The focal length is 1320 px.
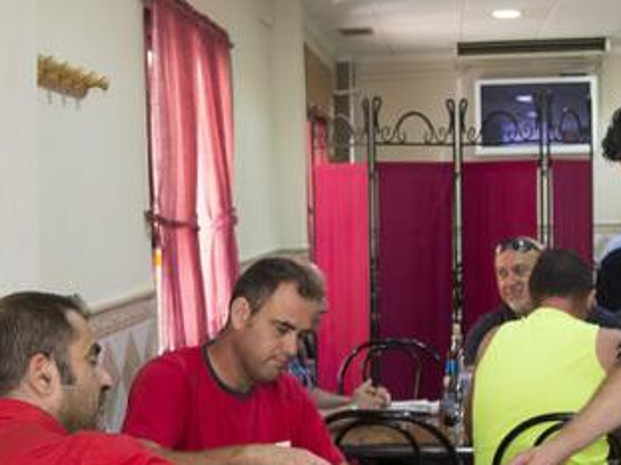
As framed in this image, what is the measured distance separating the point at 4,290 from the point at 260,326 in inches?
21.9

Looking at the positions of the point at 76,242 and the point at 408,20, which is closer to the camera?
the point at 76,242

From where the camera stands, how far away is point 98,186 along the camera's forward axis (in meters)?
4.14

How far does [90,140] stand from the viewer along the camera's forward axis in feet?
13.3

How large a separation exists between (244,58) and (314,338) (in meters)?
1.52

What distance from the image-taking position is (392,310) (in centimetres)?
712

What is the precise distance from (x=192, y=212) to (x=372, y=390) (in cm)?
124

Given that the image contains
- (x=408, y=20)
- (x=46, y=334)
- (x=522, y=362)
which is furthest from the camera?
(x=408, y=20)

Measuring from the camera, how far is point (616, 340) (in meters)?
3.09

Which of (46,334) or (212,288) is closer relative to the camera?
(46,334)

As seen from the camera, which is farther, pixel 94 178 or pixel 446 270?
pixel 446 270

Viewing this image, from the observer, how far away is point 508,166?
7.18 meters

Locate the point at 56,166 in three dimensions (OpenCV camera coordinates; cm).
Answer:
(-72, -18, 371)

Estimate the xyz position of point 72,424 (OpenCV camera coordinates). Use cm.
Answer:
(-35, 28, 193)

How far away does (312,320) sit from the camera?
116 inches

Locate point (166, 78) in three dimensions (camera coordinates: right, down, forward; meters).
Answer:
(-0.53, -0.56, 4.83)

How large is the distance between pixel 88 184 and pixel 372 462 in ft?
3.95

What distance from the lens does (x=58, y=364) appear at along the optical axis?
190 cm

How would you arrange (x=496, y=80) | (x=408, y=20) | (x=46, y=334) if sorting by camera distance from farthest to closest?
(x=496, y=80) > (x=408, y=20) > (x=46, y=334)

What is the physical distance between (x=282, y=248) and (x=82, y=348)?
6.27m

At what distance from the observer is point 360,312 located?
717cm

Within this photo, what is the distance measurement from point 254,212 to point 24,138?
438cm

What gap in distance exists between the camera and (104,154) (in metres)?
4.21
